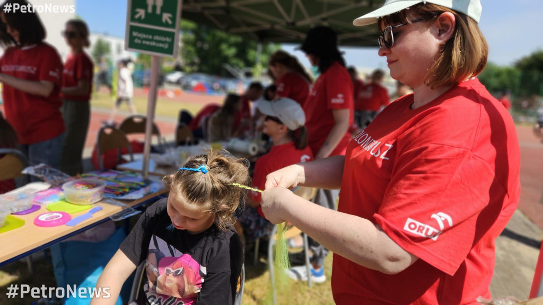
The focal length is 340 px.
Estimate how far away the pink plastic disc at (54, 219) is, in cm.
179.1
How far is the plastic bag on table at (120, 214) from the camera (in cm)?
204.3
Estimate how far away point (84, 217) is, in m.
1.845
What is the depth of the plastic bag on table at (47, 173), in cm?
225.8
